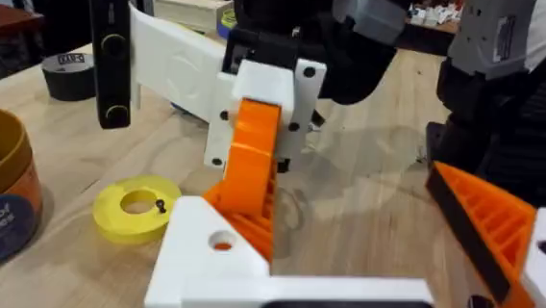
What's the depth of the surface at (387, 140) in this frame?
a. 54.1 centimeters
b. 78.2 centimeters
a. 54.1 centimeters
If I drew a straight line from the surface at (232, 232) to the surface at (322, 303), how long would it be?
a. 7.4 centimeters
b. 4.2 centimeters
b. 4.2 centimeters
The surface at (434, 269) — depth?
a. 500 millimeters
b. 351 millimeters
b. 351 millimeters
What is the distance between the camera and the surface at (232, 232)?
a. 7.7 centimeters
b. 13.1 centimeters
b. 13.1 centimeters
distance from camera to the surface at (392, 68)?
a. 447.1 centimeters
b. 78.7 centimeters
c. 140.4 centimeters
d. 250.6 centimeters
b. 78.7 centimeters
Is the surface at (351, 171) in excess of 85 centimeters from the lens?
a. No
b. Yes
a. No
